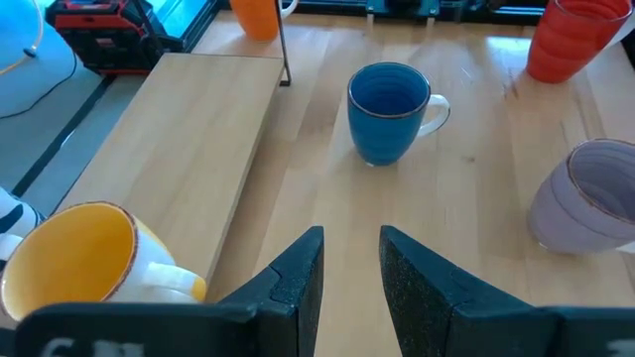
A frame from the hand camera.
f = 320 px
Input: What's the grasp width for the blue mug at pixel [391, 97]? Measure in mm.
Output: 99
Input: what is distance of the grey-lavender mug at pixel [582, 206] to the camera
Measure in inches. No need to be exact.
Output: 10
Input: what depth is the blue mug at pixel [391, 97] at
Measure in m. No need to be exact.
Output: 0.38
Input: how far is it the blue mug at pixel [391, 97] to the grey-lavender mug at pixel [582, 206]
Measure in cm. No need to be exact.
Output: 21
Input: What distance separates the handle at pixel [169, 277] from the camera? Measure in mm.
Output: 225
